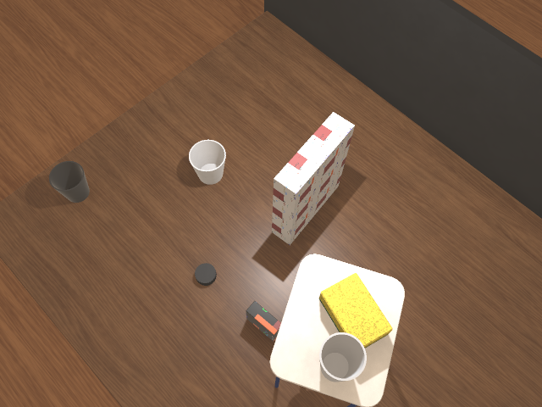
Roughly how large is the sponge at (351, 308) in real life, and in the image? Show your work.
Physical size ≈ 11.0 cm
Opposite edges: (335, 283), (373, 342)
Size in pixels = √((373 − 335)² + (342 − 283)²) = 70 px
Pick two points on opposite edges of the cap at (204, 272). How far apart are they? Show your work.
Physical size ≈ 4.9 cm
Opposite edges: (200, 264), (210, 283)
Size in pixels = √((210 − 200)² + (283 − 264)²) = 21 px
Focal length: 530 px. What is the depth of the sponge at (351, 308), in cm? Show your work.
Distance from the camera = focal length × physical size ÷ size in pixels = 530 × 11.0 ÷ 70 = 83.3 cm
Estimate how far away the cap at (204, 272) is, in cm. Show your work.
Distance from the camera = focal length × physical size ÷ size in pixels = 530 × 4.9 ÷ 21 = 123.7 cm
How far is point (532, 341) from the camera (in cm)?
114.6
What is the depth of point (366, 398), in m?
0.823
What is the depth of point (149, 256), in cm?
122.1
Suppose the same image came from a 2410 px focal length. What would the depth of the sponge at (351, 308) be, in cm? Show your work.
Distance from the camera = focal length × physical size ÷ size in pixels = 2410 × 11.0 ÷ 70 = 378.7 cm
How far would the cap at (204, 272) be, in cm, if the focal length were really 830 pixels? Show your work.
Distance from the camera = focal length × physical size ÷ size in pixels = 830 × 4.9 ÷ 21 = 193.7 cm
